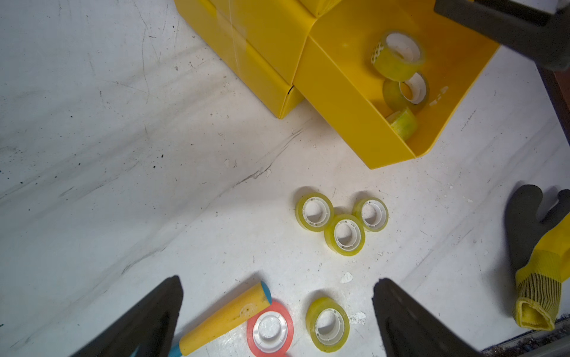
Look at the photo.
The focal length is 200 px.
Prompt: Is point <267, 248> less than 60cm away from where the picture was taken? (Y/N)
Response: Y

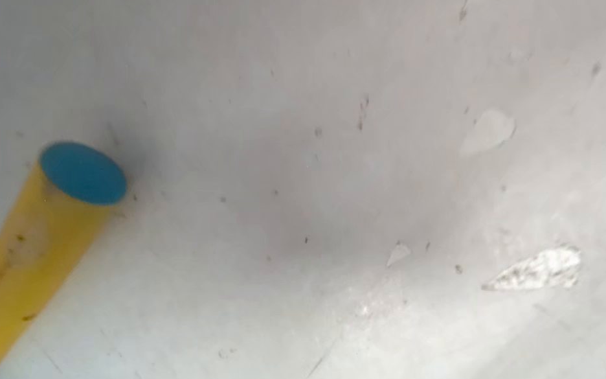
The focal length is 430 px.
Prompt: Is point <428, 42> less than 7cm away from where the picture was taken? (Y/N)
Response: N

